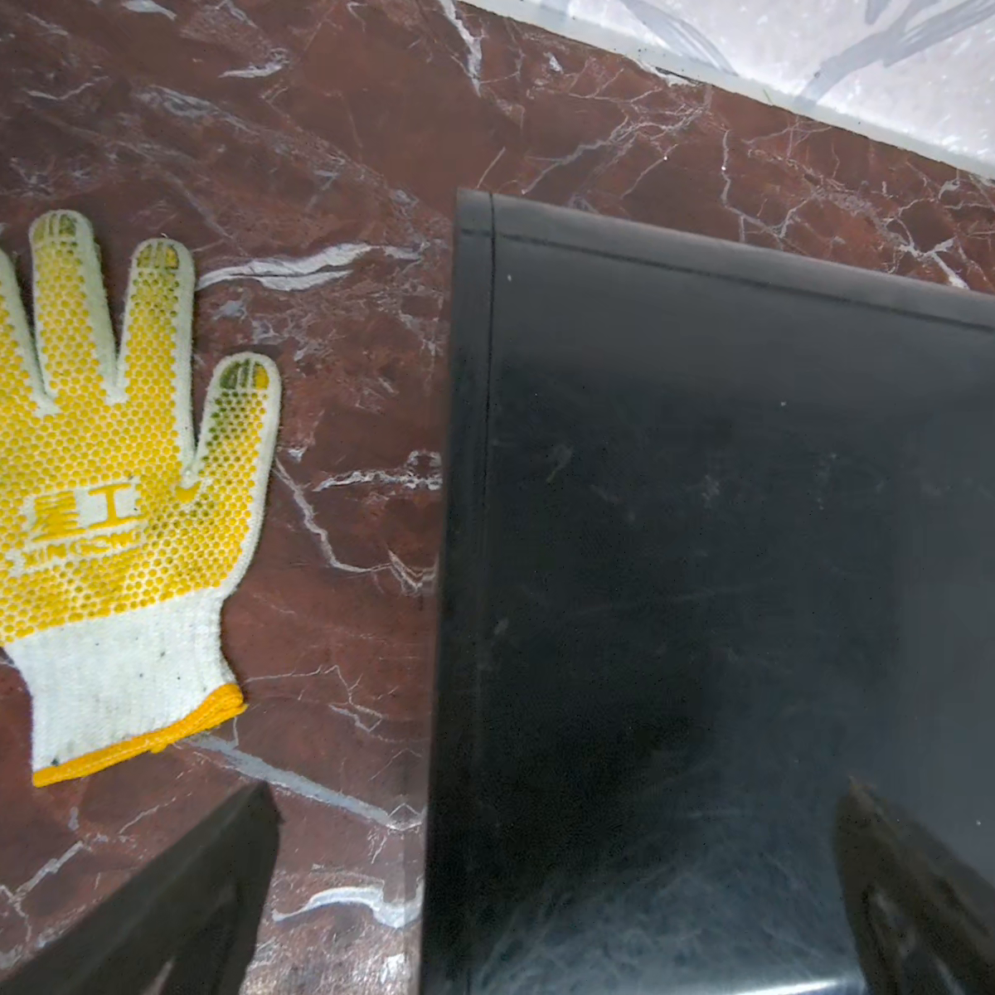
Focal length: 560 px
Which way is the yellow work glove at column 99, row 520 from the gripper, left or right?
The answer is left.
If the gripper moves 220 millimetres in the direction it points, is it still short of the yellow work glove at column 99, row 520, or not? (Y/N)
N.
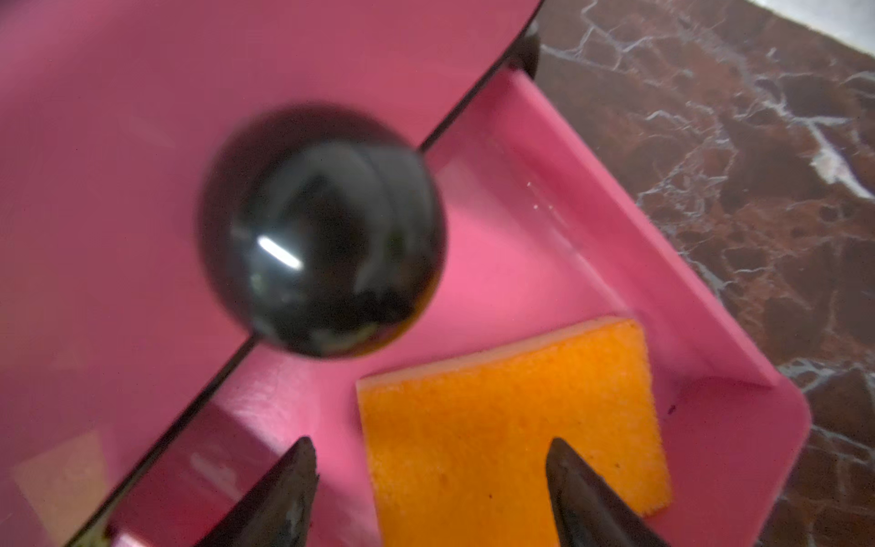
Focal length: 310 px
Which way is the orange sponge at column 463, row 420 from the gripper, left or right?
The answer is right.
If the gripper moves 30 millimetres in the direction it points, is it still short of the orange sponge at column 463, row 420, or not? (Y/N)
N.
